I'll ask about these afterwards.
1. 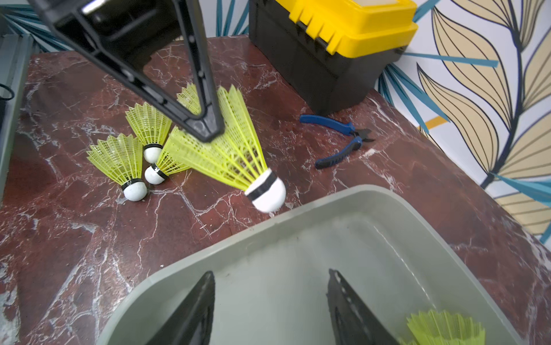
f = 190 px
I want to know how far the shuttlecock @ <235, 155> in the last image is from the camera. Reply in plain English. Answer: The shuttlecock @ <235, 155> in the last image appears at a camera distance of 12.8cm.
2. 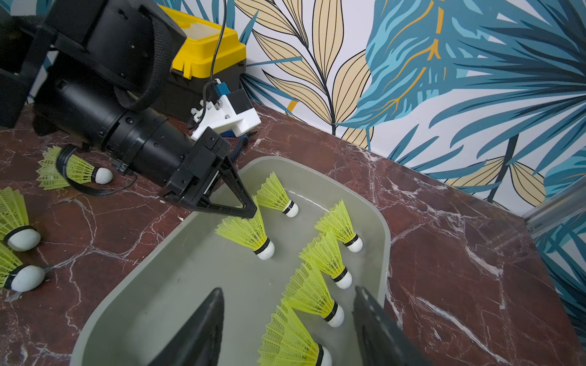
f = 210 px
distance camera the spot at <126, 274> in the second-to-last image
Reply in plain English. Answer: The camera is separated from the spot at <126, 274> in the second-to-last image by 22.3cm.
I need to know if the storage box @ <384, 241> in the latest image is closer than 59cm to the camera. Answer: yes
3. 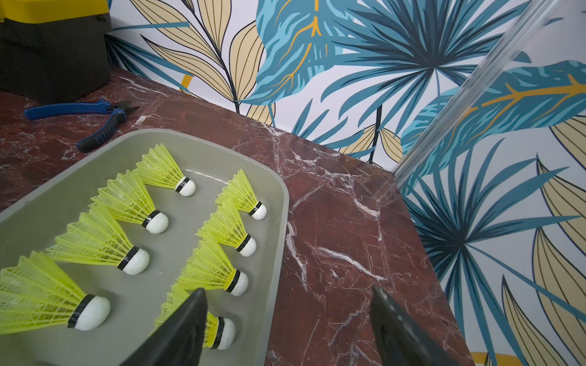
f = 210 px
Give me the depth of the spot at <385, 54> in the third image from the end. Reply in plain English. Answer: The range from the camera to the spot at <385, 54> in the third image from the end is 33.7cm.
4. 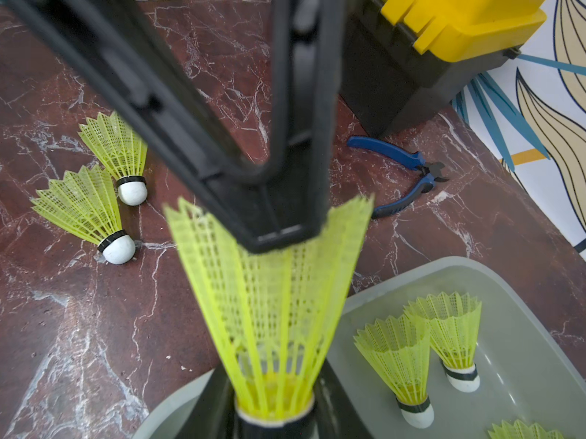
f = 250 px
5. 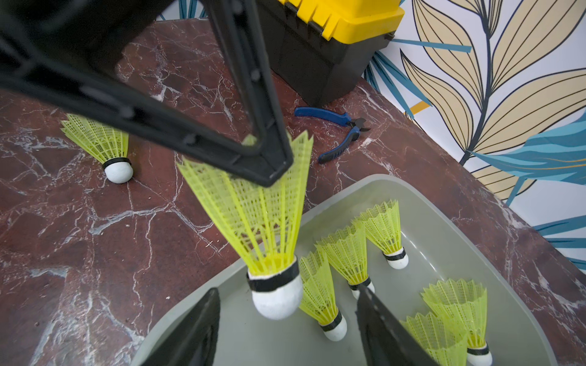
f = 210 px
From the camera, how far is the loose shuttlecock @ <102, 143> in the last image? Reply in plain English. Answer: The photo places the loose shuttlecock @ <102, 143> in the last image at a depth of 23.8cm.
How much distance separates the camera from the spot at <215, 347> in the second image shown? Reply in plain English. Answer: The spot at <215, 347> in the second image shown has a depth from the camera of 8.4cm.
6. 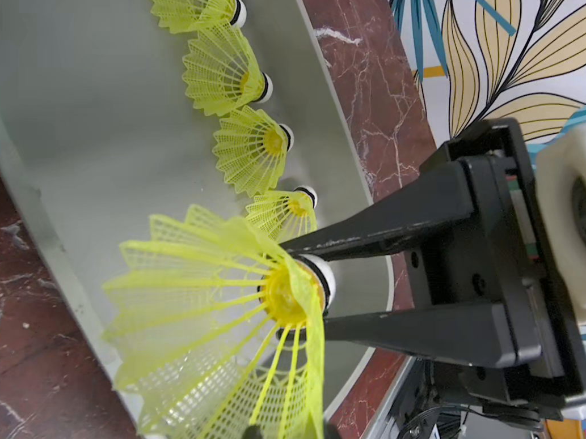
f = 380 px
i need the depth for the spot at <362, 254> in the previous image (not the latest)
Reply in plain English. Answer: Judging by eye, the spot at <362, 254> in the previous image (not the latest) is 23.0cm from the camera.
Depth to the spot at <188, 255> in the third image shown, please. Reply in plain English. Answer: The photo places the spot at <188, 255> in the third image shown at a depth of 27.1cm.
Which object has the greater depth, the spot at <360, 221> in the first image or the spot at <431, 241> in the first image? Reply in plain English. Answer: From the camera's viewpoint, the farther of the spot at <360, 221> in the first image and the spot at <431, 241> in the first image is the spot at <360, 221> in the first image.
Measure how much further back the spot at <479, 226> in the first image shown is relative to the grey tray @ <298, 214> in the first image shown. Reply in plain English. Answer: Compared with the grey tray @ <298, 214> in the first image shown, the spot at <479, 226> in the first image shown is farther from the lens by 10.0cm.
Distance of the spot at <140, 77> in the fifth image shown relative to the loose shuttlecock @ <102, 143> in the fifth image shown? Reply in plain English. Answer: As the crow flies, the loose shuttlecock @ <102, 143> in the fifth image shown to the spot at <140, 77> in the fifth image shown is 17.1cm.
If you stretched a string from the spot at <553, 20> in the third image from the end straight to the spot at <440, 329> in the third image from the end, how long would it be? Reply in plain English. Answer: The vector from the spot at <553, 20> in the third image from the end to the spot at <440, 329> in the third image from the end has a length of 43.9cm.
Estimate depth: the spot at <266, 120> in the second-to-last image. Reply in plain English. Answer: The estimated depth of the spot at <266, 120> in the second-to-last image from the camera is 6.9cm.
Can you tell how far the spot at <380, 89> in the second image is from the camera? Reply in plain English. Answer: The photo places the spot at <380, 89> in the second image at a depth of 50.9cm.
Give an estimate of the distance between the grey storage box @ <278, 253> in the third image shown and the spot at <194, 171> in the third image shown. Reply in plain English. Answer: Straight-line distance, the grey storage box @ <278, 253> in the third image shown to the spot at <194, 171> in the third image shown: 21.6cm.
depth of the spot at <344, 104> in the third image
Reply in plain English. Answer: Judging by eye, the spot at <344, 104> in the third image is 56.9cm from the camera.
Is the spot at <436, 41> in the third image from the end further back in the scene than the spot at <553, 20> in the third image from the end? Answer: no
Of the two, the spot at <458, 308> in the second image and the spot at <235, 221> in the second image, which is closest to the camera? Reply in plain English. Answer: In the depth comparison of the spot at <458, 308> in the second image and the spot at <235, 221> in the second image, the closer one is the spot at <235, 221> in the second image.
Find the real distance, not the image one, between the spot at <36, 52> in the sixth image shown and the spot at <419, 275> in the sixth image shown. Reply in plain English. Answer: A string stretched from the spot at <36, 52> in the sixth image shown to the spot at <419, 275> in the sixth image shown would measure 25.3cm.
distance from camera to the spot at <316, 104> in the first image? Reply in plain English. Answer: The scene depth at the spot at <316, 104> in the first image is 40.0cm.
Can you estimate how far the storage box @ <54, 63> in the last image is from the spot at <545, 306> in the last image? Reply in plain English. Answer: The 3D distance between the spot at <545, 306> in the last image and the storage box @ <54, 63> in the last image comes to 28.6cm.
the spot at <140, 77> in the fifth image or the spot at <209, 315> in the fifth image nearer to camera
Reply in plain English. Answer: Of the two, the spot at <140, 77> in the fifth image and the spot at <209, 315> in the fifth image, the one nearest the camera is the spot at <209, 315> in the fifth image.
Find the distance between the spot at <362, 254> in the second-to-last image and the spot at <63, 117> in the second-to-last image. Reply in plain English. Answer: From the spot at <362, 254> in the second-to-last image to the spot at <63, 117> in the second-to-last image it is 42.5cm.
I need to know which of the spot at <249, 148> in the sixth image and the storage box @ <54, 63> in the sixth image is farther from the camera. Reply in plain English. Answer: As for the spot at <249, 148> in the sixth image and the storage box @ <54, 63> in the sixth image, the farther away is the spot at <249, 148> in the sixth image.
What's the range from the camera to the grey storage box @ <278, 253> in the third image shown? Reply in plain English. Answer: The z-distance from the camera to the grey storage box @ <278, 253> in the third image shown is 24.8cm.
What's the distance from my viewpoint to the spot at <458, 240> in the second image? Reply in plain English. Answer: The range from the camera to the spot at <458, 240> in the second image is 41.2cm.
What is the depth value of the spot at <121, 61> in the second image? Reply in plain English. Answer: The depth of the spot at <121, 61> in the second image is 15.0cm.
